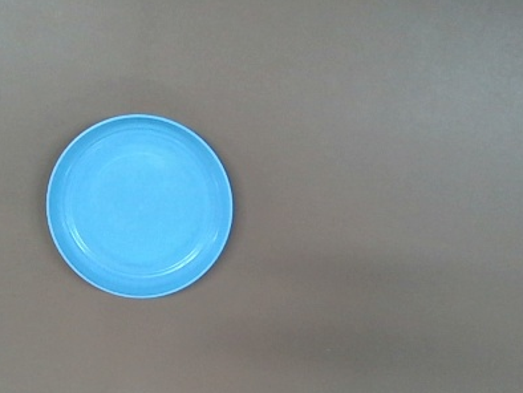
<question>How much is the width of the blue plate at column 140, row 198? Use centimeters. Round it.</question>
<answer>20 cm</answer>
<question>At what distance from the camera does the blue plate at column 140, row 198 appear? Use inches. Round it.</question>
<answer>22 in</answer>
